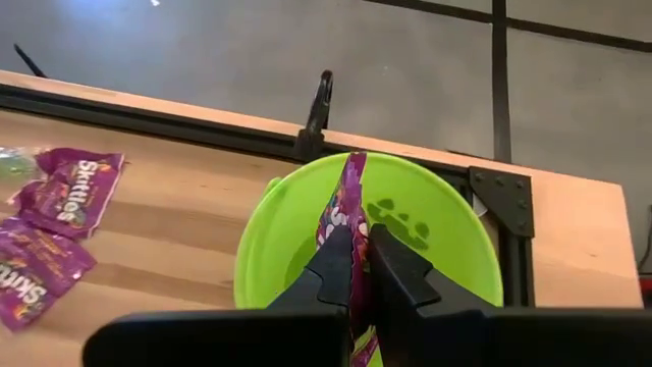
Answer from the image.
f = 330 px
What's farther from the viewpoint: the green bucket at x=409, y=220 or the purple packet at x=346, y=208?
the green bucket
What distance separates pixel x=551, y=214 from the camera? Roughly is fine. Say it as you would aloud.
thirteen inches
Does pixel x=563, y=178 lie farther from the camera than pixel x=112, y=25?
no
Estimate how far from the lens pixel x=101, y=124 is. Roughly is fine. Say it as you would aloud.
thirteen inches
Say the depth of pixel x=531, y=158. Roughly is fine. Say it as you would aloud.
fifty-three inches
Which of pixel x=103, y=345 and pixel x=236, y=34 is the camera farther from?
pixel x=236, y=34
